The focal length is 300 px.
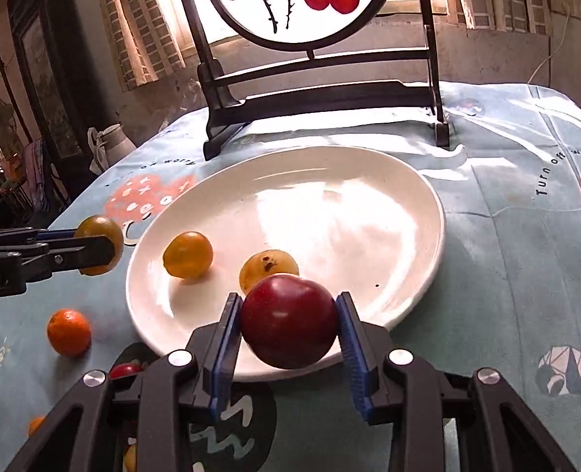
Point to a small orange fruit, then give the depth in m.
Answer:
(188, 254), 0.220 m

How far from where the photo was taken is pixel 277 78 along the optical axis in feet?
3.283

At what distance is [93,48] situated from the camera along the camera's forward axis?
1077 millimetres

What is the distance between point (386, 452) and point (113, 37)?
52.79 inches

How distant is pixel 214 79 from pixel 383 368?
47.8 centimetres

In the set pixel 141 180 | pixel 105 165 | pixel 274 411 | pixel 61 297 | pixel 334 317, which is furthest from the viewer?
pixel 105 165

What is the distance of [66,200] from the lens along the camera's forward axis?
162.5 centimetres

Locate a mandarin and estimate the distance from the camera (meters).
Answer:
[69,331], 0.200 meters

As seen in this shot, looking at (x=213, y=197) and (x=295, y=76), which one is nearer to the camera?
(x=213, y=197)

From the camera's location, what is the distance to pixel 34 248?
114mm

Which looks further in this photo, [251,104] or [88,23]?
[88,23]

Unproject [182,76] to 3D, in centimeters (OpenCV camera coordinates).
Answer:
(-46.3, -67.6, 109.3)

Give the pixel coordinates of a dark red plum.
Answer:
(289,322)

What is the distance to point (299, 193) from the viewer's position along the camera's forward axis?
30.0 cm

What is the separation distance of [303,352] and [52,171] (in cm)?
213.9

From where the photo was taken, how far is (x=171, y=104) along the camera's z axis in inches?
47.20

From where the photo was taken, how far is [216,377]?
7.5 centimetres

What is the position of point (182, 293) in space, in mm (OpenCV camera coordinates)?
(-87, 47, 229)

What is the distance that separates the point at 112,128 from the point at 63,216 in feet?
2.063

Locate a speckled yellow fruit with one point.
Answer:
(268,267)

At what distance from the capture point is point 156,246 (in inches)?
10.28
